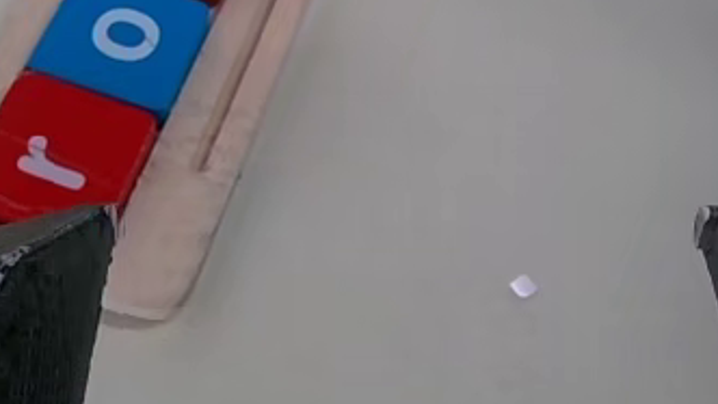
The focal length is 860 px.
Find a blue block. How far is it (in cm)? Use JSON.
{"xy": [122, 39], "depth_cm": 18.6}
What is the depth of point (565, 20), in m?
0.216
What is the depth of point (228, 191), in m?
0.176
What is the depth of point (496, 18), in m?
0.213
